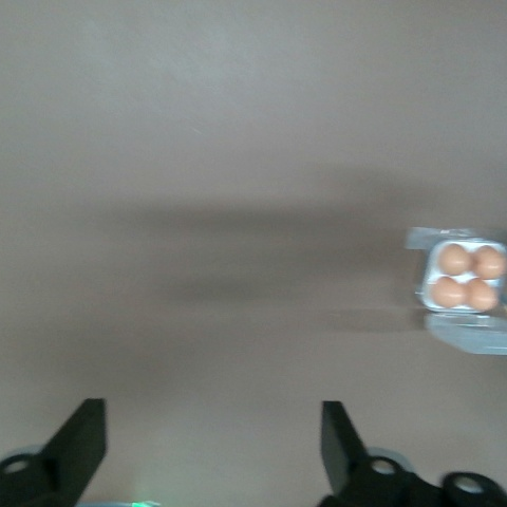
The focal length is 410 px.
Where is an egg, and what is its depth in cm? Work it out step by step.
Position in the image: (453, 258)
Opposite edges: (443, 271), (465, 249)
Size in pixels = √((465 − 443)² + (271 − 249)²) = 31 px
Real size ≈ 3.8 cm
Distance = focal length × real size ÷ size in pixels = 410 × 3.8 ÷ 31 = 50.3 cm
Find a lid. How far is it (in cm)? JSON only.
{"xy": [474, 333], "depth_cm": 51.4}
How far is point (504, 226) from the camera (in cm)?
56.0
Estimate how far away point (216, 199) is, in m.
0.51
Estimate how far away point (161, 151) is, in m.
0.49
